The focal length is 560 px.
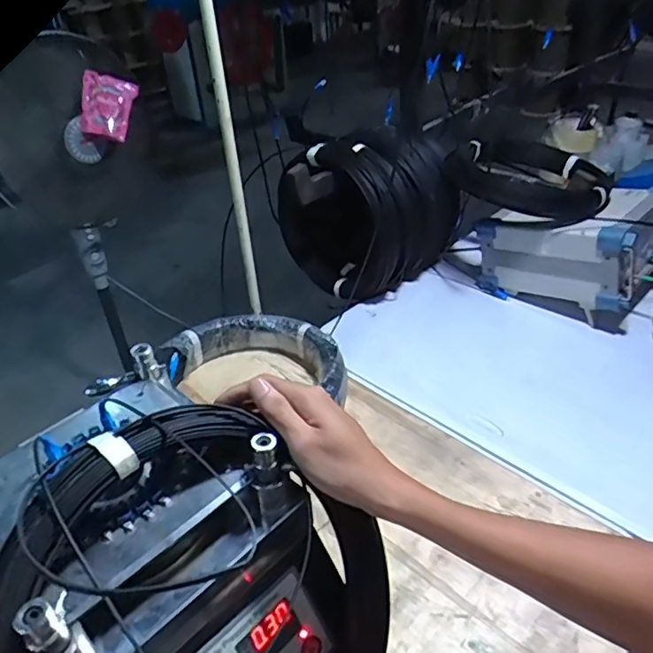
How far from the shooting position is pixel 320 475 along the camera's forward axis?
39.9 cm

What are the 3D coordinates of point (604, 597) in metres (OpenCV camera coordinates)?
(0.179, 0.174, 0.357)

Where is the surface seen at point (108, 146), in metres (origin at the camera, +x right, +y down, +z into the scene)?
(-0.514, -0.424, 1.310)

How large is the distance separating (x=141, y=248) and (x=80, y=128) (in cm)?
115.9

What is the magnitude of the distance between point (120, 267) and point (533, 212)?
1.813 meters

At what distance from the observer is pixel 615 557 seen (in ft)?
1.218

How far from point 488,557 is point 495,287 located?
0.835 m

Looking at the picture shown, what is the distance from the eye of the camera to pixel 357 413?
844mm

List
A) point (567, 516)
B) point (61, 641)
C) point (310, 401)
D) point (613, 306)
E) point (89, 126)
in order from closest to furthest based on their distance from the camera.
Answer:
point (61, 641)
point (310, 401)
point (567, 516)
point (613, 306)
point (89, 126)

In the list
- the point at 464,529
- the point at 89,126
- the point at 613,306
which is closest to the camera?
the point at 464,529

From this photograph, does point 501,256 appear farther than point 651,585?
Yes

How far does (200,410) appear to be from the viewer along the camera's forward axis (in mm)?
420

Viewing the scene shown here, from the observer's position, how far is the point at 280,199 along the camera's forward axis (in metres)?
1.221

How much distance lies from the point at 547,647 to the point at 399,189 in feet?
2.542

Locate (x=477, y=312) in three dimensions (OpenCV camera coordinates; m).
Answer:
(0.311, -0.028, 1.145)

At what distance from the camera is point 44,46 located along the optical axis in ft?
4.054

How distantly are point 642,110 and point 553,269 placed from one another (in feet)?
2.644

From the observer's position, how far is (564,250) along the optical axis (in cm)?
101.1

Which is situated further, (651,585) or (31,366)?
(31,366)

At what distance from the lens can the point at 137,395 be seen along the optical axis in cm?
51.3

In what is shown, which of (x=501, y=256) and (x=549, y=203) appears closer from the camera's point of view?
(x=549, y=203)

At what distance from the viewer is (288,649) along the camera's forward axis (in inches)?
17.68

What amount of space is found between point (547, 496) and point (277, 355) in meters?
0.483
